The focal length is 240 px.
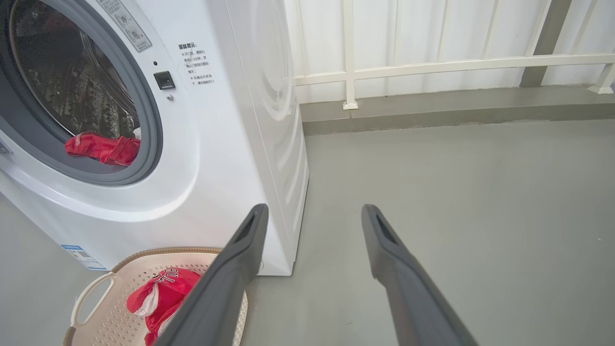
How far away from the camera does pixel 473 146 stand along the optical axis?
2.838 ft

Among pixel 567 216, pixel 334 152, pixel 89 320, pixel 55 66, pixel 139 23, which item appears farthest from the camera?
pixel 334 152

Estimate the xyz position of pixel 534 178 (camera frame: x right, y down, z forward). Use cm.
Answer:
(69.5, 1.4, 69.6)

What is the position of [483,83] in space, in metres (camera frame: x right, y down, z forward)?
(0.884, -0.452, 1.153)

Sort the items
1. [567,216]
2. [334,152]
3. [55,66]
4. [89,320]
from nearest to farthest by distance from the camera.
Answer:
[89,320], [55,66], [567,216], [334,152]

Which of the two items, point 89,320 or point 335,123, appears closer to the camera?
point 89,320

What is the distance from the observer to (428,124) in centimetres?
103.2

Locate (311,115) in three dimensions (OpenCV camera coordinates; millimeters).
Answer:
(21, -284, 1147)

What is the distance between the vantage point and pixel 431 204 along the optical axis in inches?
26.68

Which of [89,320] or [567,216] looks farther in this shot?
[567,216]

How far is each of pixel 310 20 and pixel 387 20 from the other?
33.9 cm

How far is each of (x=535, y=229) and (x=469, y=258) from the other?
19.8 centimetres

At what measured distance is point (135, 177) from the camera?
422 millimetres

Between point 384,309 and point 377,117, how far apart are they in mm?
795

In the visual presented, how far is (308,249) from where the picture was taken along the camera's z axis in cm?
61.5

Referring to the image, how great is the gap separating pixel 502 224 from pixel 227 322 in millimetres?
746

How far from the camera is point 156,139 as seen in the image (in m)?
0.37

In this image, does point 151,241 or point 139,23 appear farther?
point 151,241

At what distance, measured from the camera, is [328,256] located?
59.0cm

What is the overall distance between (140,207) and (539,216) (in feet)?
3.10

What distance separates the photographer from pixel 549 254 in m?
0.50

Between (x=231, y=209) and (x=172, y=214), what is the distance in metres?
0.12

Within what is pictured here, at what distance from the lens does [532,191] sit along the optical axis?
2.151ft
